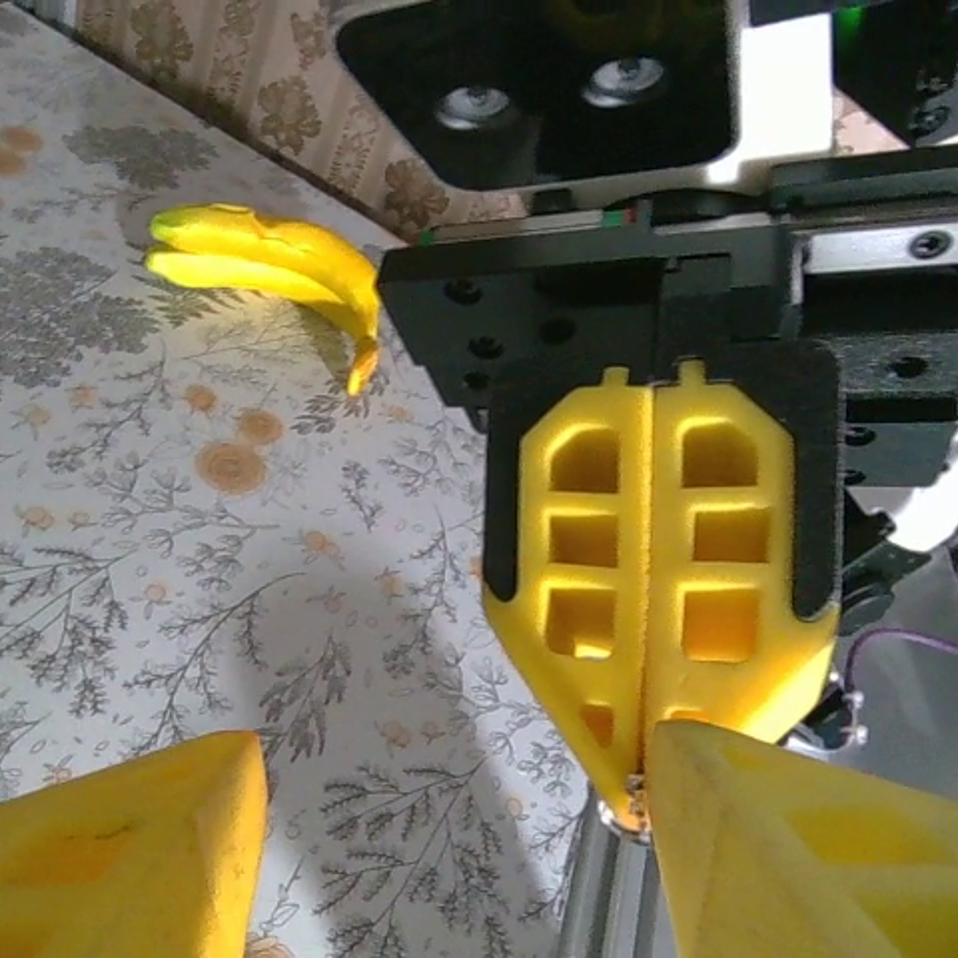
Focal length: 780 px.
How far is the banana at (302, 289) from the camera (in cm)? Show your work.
Real size ~ 15.3 cm
Opposite edges: (172, 209), (376, 335)
Apparent size = sqrt((376 - 172)**2 + (335 - 209)**2) = 240 px
Depth = focal length * real size / apparent size = 780 * 15.3 / 240 = 49.7 cm
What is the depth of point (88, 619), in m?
0.351
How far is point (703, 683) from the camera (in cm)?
10.6
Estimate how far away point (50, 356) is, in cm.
44.5
